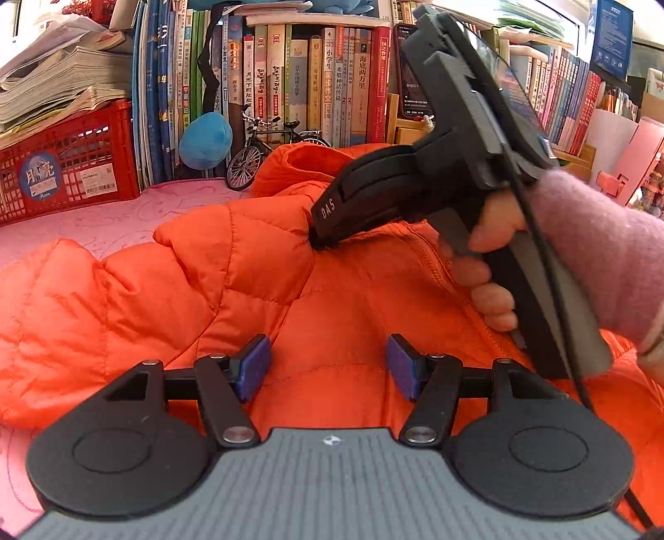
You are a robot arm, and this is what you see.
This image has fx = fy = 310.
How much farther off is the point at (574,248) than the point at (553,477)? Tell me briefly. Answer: 6.7cm more distance.
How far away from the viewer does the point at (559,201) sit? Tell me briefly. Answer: It's roughly 10.8cm from the lens.
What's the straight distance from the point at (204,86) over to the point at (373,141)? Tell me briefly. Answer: It's about 25.4cm.
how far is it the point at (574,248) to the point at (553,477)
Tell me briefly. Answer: Estimated: 10.4cm.
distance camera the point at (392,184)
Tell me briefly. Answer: 13.7cm.
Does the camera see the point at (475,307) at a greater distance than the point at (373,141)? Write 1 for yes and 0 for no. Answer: 0
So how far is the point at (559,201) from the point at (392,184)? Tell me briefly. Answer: 8.0cm
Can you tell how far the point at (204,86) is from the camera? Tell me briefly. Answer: 33.7cm.
